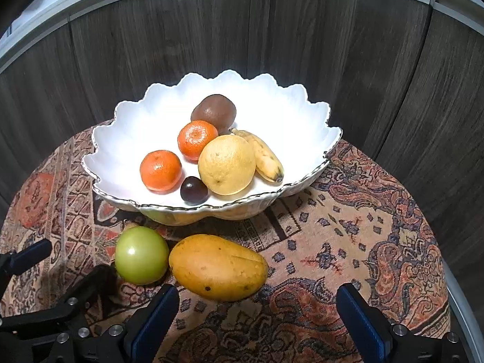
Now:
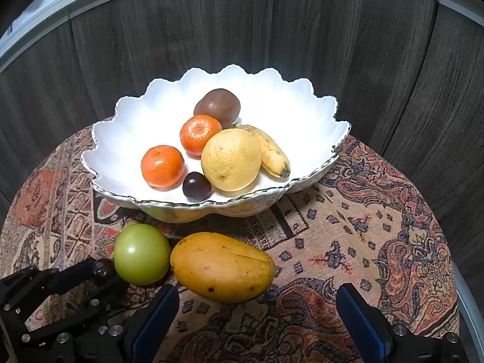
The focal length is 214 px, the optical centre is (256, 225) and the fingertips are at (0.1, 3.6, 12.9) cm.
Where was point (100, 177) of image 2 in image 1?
[101, 180]
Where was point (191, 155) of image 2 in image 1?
[188, 160]
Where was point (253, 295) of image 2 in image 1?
[248, 294]
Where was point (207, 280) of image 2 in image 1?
[204, 280]
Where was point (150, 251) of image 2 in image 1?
[150, 252]
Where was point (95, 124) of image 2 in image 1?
[95, 129]
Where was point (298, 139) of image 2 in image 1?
[292, 144]
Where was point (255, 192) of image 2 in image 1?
[249, 197]
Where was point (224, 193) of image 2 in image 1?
[220, 197]
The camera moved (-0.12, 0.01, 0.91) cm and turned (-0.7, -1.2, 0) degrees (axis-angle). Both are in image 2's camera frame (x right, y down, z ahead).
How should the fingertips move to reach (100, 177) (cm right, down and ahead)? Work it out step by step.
Match in image 1: (101, 180)
Lens distortion: too large to triangulate
Estimated depth: about 14.7 cm
Right of the camera: about -13.7 cm
Down from the camera: about -4.2 cm
Offset = (right, down, depth) - fingertips = (-13.7, -4.2, 14.7) - (0.1, 3.6, 12.9) = (-13.8, -7.8, 1.8) cm
Is that point where the fingertips would close? no
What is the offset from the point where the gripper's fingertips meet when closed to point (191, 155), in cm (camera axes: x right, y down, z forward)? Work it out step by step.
Match in image 1: (188, 160)
Lens distortion: small
Corrected for the turn = (188, 160) rotated by (0.7, 1.2, 0) degrees = (193, 158)
Parallax in y = 158 - 155 = 3 px, too small to triangulate
Estimated depth: about 23.0 cm
Right of the camera: about -7.5 cm
Down from the camera: about -8.0 cm
Offset = (right, down, depth) - fingertips = (-7.5, -8.0, 23.0) - (0.1, 3.6, 12.9) = (-7.6, -11.6, 10.1) cm
Is that point where the fingertips would close? no
